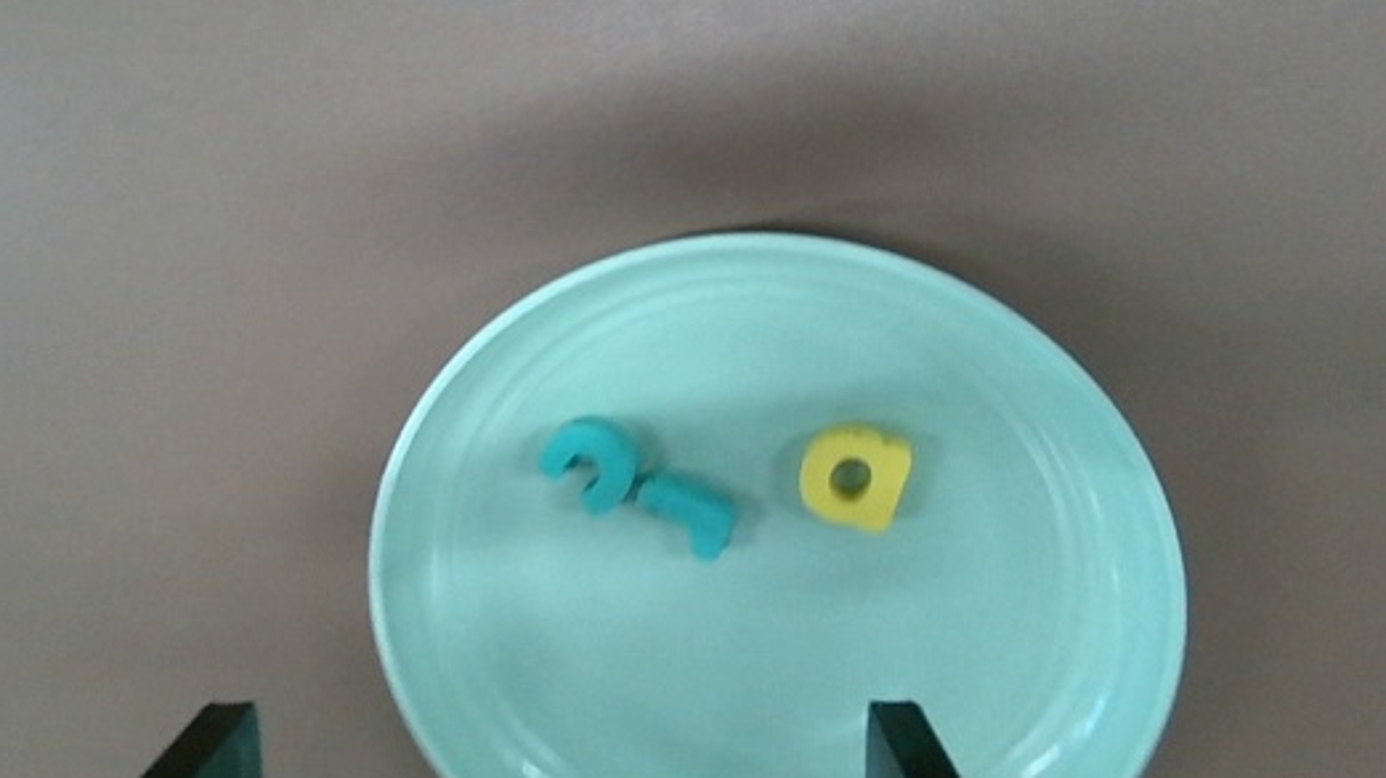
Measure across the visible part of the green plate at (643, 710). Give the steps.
True span: about 19.1 cm
Edge pixels: (423, 750), (1119, 414)
Apparent span = sqrt((1119 - 423)^2 + (750 - 414)^2) = 773 px
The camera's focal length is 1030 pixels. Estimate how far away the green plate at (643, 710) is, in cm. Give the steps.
Depth = focal length * true span / apparent span = 1030 * 19.1 / 773 = 25.5 cm
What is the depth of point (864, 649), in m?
0.262
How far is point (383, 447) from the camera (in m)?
0.275
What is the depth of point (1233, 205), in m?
0.228
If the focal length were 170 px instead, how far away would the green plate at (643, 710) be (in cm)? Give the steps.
Depth = focal length * true span / apparent span = 170 * 19.1 / 773 = 4.2 cm
